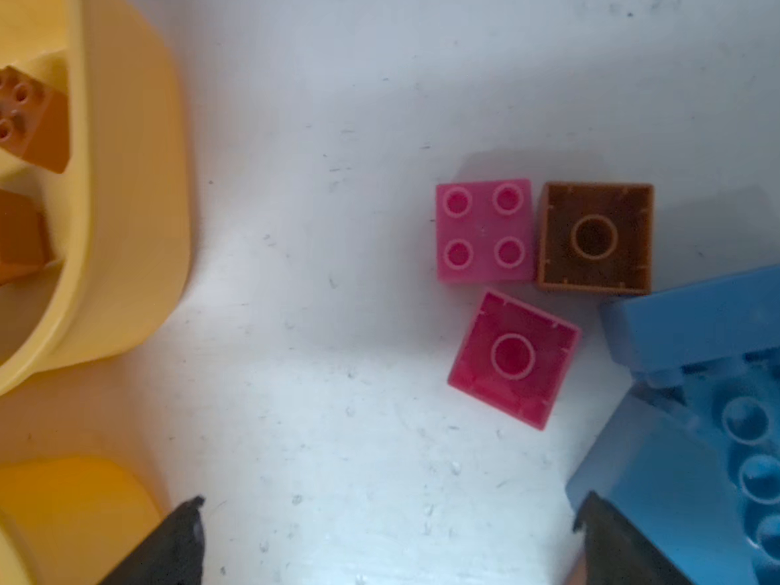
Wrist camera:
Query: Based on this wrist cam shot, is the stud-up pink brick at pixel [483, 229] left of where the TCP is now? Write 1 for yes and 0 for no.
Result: 0
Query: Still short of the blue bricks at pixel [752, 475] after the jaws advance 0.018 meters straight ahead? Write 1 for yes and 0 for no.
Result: 1
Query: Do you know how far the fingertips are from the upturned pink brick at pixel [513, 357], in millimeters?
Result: The fingertips are 65 millimeters from the upturned pink brick at pixel [513, 357].
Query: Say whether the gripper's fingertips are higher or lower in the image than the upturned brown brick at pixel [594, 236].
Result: The gripper's fingertips are lower in the image.
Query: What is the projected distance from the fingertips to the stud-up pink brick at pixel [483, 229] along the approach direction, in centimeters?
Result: That'd be 8 centimeters.
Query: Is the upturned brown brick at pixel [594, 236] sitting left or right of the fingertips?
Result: It's right for the upturned brown brick at pixel [594, 236].
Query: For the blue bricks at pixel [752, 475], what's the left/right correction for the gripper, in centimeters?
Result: Roughly 11 centimeters to the right.
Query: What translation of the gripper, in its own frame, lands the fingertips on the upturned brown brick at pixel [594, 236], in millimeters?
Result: Measured from the fingertips in the end effector's frame, the upturned brown brick at pixel [594, 236] lies 63 millimeters to the right, 33 millimeters up and 71 millimeters forward.
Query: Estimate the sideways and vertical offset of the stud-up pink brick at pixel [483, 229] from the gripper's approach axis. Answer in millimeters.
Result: The sideways and vertical offset from the gripper's axis to the stud-up pink brick at pixel [483, 229] is 29 millimeters to the right and 33 millimeters up.
